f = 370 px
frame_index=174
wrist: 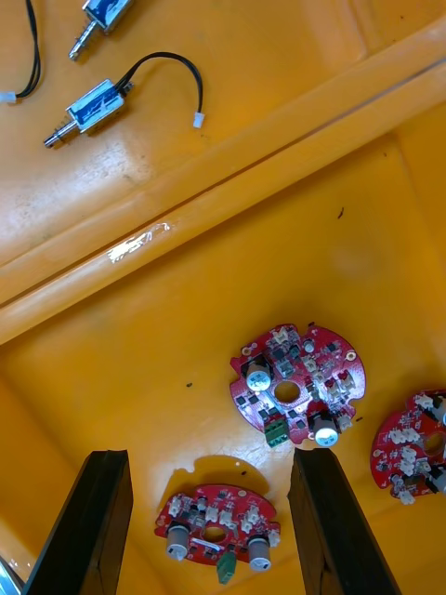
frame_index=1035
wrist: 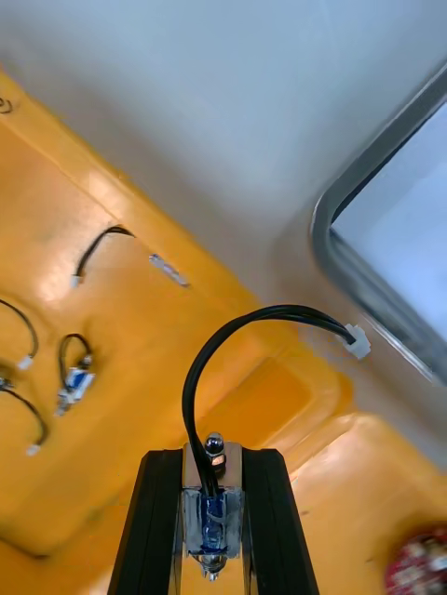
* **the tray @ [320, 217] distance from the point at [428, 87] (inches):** 3.9
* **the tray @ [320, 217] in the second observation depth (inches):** 8.1
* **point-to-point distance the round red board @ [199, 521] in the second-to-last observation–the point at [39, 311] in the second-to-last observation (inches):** 7.8
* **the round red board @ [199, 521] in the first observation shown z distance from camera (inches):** 10.5
